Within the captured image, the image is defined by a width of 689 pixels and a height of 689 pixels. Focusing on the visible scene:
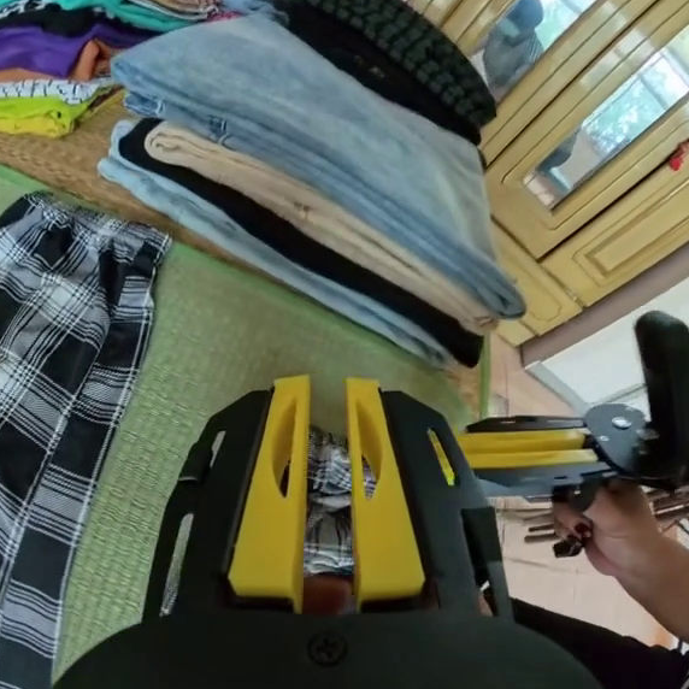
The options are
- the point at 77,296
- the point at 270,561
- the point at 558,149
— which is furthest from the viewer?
the point at 558,149

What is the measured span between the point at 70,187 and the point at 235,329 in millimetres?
252

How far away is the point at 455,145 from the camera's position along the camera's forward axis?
18.29 inches

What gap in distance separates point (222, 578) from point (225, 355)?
0.718 feet

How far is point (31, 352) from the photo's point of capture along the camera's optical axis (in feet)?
0.59

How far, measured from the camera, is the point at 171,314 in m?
0.25

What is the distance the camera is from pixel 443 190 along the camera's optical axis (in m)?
0.34

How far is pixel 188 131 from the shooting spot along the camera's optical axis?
0.704 feet

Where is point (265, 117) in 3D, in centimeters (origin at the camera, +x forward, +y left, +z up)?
(21.9, 5.5, 17.0)

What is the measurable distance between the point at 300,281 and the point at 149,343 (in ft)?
0.49

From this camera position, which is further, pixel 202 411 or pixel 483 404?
pixel 483 404

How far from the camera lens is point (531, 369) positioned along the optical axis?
142.1 centimetres

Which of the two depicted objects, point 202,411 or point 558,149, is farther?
point 558,149

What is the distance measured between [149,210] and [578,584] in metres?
1.96

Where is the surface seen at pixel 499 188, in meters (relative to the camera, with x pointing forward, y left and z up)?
(0.992, -0.498, 0.516)

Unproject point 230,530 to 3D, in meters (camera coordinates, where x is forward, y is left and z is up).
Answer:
(0.064, 0.025, -0.040)

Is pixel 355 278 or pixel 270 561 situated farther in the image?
pixel 355 278

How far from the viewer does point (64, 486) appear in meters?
0.16

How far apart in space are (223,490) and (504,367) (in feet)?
4.84

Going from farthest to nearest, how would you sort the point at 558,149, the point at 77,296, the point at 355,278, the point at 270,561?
1. the point at 558,149
2. the point at 355,278
3. the point at 77,296
4. the point at 270,561

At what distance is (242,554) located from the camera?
0.06m

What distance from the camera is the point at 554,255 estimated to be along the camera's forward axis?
42.68 inches

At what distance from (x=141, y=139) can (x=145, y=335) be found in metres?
0.17
